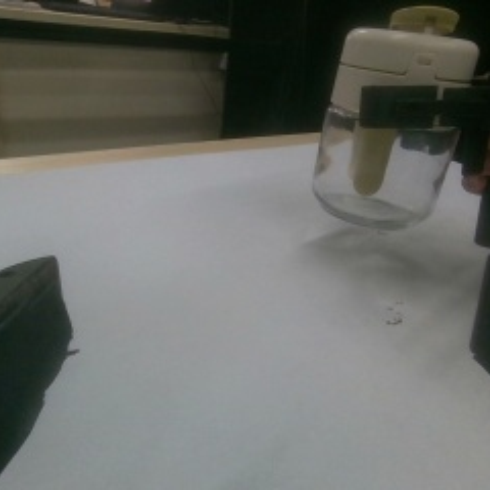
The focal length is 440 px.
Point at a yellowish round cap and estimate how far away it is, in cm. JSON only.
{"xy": [427, 19], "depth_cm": 24.6}
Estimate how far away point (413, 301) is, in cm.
29.5
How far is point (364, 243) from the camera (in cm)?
35.7
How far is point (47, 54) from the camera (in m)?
1.360
